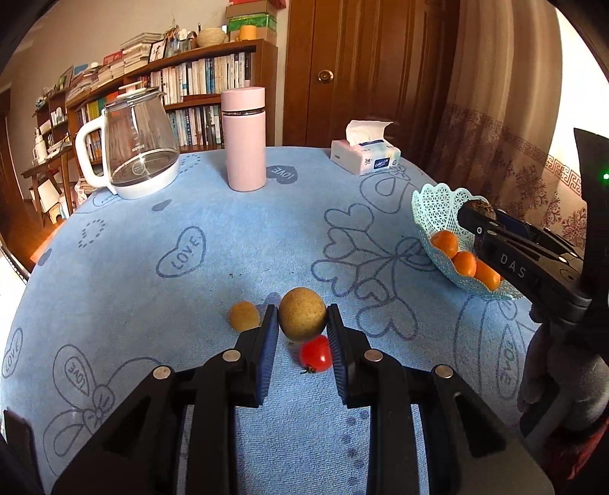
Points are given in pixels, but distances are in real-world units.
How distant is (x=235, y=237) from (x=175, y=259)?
7.8cm

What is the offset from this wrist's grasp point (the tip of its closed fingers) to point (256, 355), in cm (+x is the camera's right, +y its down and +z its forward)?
(-1.6, 0.3, -5.3)

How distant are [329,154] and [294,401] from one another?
1.574 ft

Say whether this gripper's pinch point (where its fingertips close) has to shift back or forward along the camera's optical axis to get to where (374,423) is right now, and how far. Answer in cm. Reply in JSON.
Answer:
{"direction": "back", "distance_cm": 8.1}

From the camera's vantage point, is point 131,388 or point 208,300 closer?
point 131,388

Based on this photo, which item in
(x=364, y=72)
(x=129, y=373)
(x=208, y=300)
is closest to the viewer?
(x=129, y=373)

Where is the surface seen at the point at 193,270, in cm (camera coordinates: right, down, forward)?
(-11.6, 2.1, 23.2)

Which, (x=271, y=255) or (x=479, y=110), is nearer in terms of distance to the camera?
(x=271, y=255)

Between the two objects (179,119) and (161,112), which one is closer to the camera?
(161,112)

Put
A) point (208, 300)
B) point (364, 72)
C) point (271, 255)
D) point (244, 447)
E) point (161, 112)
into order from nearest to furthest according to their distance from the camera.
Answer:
point (244, 447) < point (208, 300) < point (271, 255) < point (161, 112) < point (364, 72)

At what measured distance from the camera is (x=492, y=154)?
58.6cm

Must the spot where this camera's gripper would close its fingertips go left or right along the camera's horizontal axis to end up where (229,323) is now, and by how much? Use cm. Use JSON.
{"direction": "left", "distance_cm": 6.4}

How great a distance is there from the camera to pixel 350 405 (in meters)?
0.064

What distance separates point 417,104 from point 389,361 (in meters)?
1.274

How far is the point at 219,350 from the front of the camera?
172 millimetres

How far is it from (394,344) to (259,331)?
0.472 ft

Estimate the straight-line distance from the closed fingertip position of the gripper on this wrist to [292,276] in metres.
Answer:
0.109

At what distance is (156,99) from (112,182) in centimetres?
16.8

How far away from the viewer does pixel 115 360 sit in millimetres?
143

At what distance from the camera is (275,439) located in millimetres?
123

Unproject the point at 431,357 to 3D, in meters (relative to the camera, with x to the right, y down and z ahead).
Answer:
(0.116, 0.097, 0.173)

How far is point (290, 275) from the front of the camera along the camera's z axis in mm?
239

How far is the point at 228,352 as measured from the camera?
77 mm

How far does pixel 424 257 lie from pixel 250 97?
311 millimetres

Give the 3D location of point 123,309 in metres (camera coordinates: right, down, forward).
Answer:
(-0.184, 0.060, 0.183)

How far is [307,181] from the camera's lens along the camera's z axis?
0.388 meters

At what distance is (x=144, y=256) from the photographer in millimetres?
236
